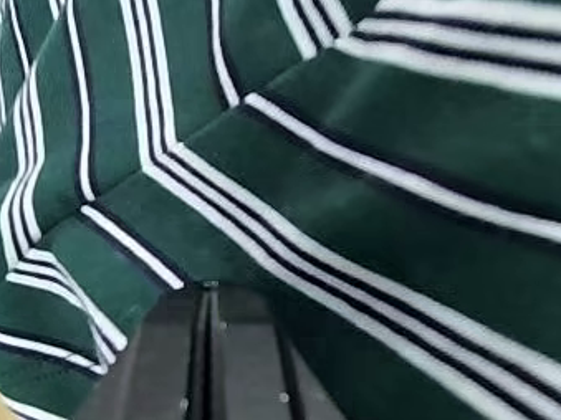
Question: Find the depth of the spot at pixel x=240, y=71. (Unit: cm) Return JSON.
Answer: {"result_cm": 10.8}

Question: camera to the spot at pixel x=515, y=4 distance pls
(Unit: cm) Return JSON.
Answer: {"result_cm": 8.4}

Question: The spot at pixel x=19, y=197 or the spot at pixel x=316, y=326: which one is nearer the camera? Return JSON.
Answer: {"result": "spot at pixel x=316, y=326"}

